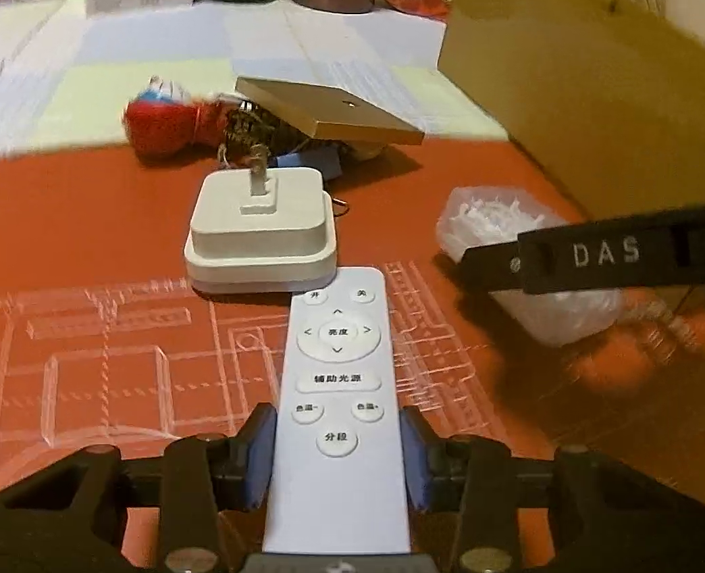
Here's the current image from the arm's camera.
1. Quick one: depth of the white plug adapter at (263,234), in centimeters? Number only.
18.9
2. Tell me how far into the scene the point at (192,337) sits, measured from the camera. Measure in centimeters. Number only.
19.1
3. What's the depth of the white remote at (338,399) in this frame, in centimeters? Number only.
14.9
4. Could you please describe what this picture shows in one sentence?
A dark gripper is positioned around a white remote control on a reddish-orange surface, with a white plug adapter, a crumpled translucent plastic bag and a few other small items nearby.
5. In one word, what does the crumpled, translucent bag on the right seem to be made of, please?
Plastic
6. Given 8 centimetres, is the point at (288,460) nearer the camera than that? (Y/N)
N
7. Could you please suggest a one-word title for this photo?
Gripper
